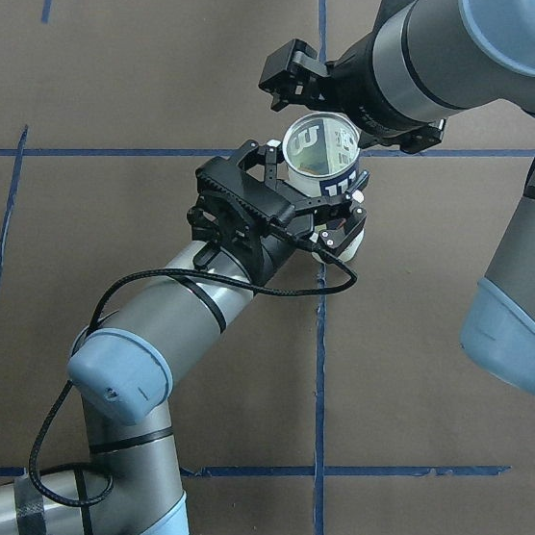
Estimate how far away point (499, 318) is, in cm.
38.8
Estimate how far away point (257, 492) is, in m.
0.747
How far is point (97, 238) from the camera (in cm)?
85.4
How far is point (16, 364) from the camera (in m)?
0.795
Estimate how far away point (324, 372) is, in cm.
79.4
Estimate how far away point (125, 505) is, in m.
0.578
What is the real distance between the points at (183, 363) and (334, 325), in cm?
30.2
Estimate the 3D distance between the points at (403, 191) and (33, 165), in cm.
48.9
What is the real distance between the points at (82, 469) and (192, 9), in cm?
65.9
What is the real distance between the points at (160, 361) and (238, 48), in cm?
56.4
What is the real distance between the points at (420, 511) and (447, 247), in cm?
31.3
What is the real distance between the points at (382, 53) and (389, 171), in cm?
47.0
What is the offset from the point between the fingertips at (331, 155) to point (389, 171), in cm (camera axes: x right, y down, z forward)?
7.4, -0.1, 19.3
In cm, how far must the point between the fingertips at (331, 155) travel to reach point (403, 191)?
20.8
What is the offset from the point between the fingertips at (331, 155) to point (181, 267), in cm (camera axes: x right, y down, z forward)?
-12.3, 10.9, -13.7
